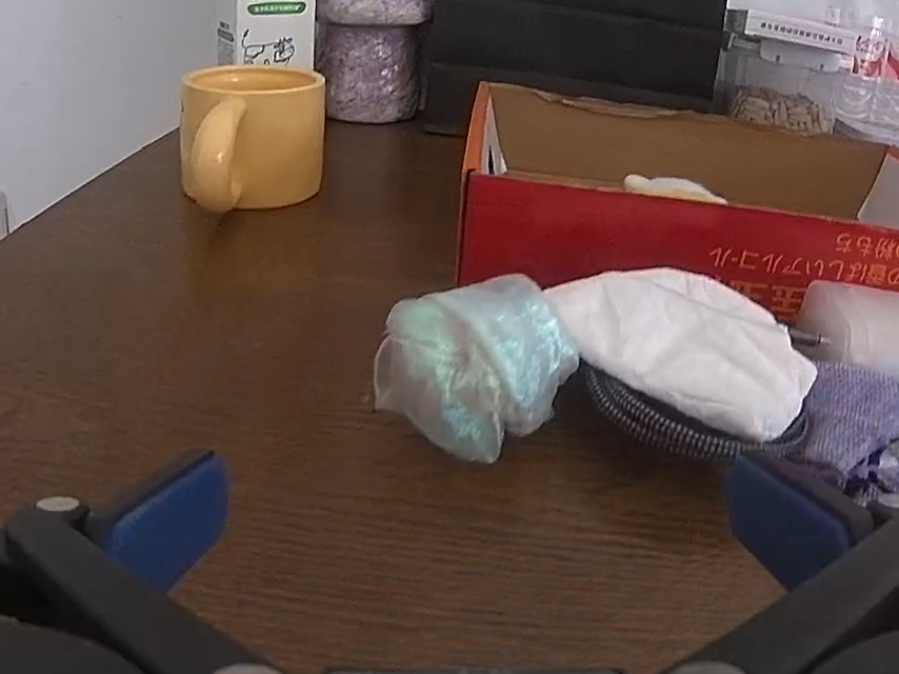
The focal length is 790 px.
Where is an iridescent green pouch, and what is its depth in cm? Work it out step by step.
Location: (479, 363)
Edge pixels: (395, 306), (552, 408)
Size in the image = √((552 − 395)² + (408 − 306)²) = 187 px
Actual size ≈ 6.3 cm
Distance = focal length × actual size / size in the image = 790 × 6.3 / 187 = 26.6 cm
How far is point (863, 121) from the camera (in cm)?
70.7
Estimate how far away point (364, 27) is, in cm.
68.1
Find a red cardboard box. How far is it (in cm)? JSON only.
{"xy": [746, 242], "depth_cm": 35.6}
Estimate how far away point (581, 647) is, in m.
0.200
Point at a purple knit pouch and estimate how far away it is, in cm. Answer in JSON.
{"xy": [894, 422], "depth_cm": 26.0}
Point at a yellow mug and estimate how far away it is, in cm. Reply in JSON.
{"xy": [252, 132], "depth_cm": 46.0}
